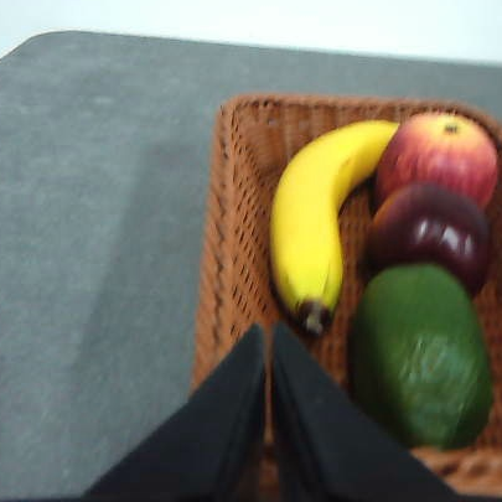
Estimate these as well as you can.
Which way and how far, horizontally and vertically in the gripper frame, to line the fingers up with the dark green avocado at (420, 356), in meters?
0.056m to the right, then 0.056m down
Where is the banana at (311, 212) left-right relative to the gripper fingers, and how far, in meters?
0.022m to the right
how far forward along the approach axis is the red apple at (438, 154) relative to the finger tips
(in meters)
0.203m
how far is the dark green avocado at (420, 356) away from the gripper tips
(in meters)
0.107m
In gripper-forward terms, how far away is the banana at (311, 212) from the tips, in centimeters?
17.1cm
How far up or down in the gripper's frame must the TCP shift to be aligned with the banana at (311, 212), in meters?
0.036m down
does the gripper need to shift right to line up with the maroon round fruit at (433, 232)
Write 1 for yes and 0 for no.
1
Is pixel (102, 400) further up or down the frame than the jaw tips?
down
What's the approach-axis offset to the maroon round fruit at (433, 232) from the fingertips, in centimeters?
14.5cm
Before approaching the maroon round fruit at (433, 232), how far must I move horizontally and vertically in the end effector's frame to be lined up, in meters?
0.078m to the right, then 0.037m down
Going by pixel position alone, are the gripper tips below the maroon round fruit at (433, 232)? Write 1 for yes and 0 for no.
1
